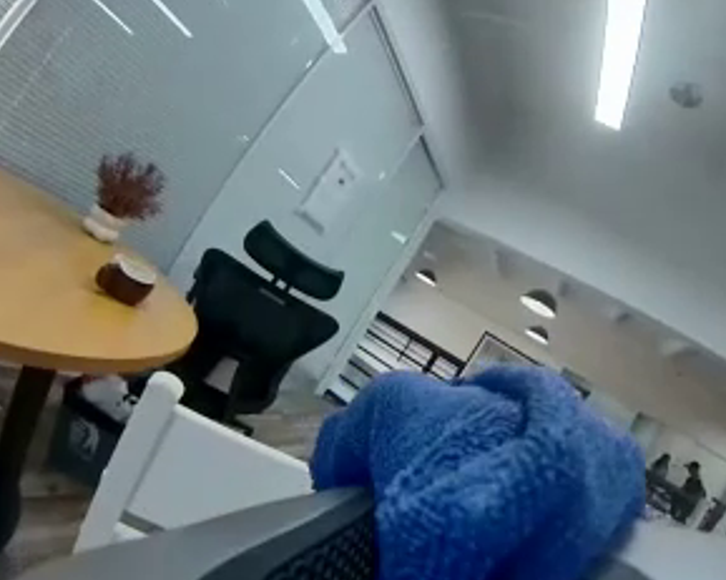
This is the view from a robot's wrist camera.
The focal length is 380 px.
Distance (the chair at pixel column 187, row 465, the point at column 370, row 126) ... 2.39 metres.
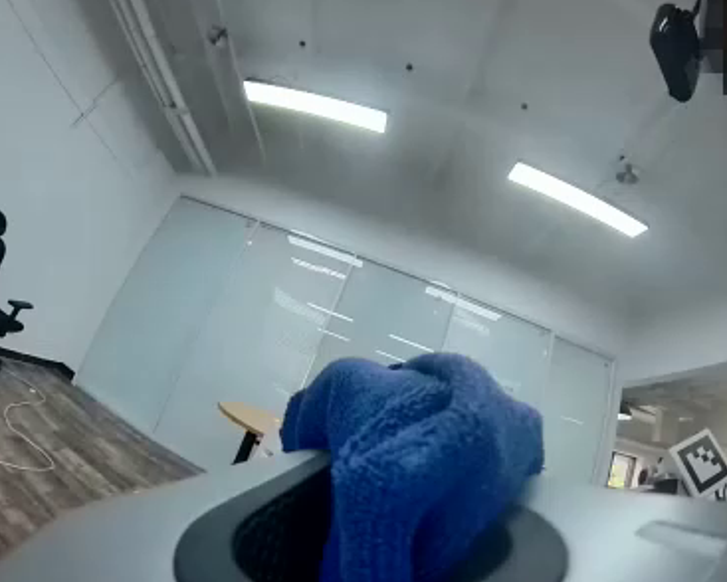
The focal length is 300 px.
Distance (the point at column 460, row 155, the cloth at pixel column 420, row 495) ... 3.34 metres.
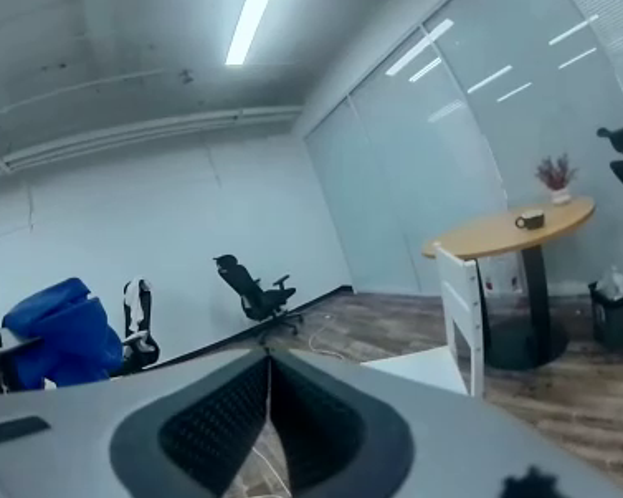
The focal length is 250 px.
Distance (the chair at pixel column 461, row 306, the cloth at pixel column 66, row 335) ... 0.87 metres.
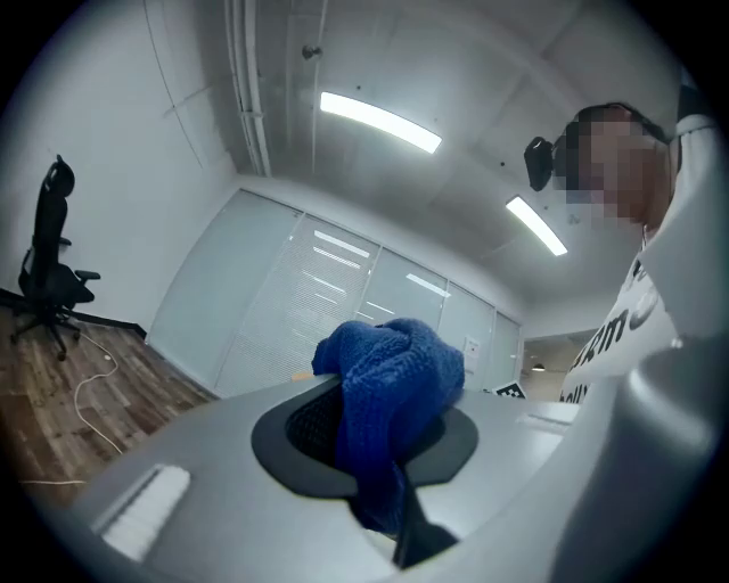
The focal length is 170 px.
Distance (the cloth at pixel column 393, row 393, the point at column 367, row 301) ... 1.91 metres.
